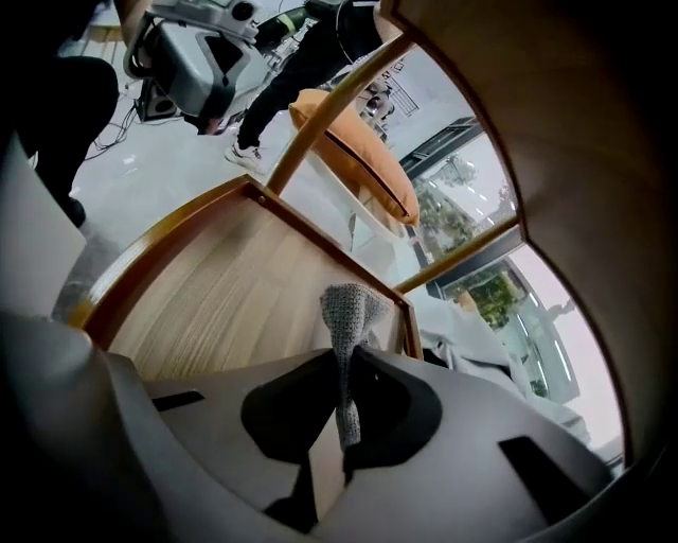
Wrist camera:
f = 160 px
### What's the camera depth reading for the surface at (213,329), in metres? Roughly is fine.
About 0.08 m

### From this vantage point, how far off is the surface at (438,284), in metres? Roughly is fine.
About 0.75 m

### how far between the surface at (349,388) and the surface at (221,170)
Use metres. Roughly is fine.
About 1.03 m

